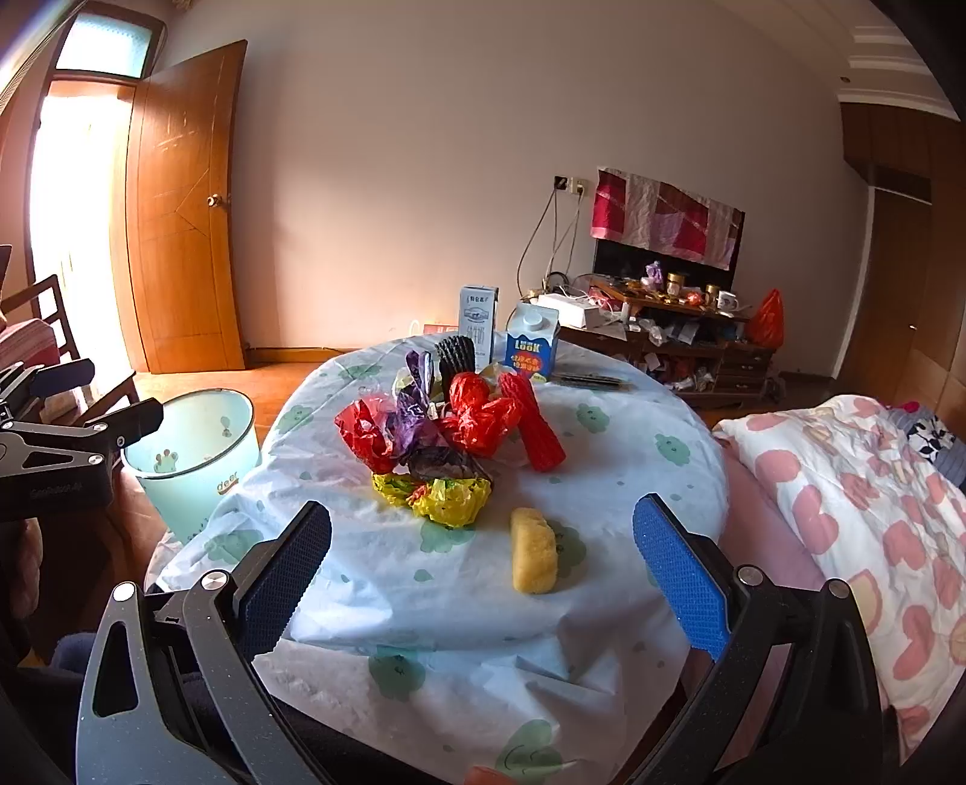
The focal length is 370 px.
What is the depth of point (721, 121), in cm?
139.6
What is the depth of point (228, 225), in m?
1.450
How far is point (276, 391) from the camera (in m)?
1.677
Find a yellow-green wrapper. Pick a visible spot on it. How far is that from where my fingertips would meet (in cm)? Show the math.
Where the fingertips would meet: at (480, 499), depth ≈ 12.9 cm
Yellow-green wrapper: at (451, 502), depth ≈ 28.2 cm
Forward = object depth − fingertip depth = 28.2 − 12.9 = 15.3 cm
Right of the fingertips ≈ -2.2 cm
Down from the fingertips ≈ 4.6 cm
Distance = √(forward² + right² + down²) = √(15.3² + (-2.2)² + 4.6²) = 16.1 cm
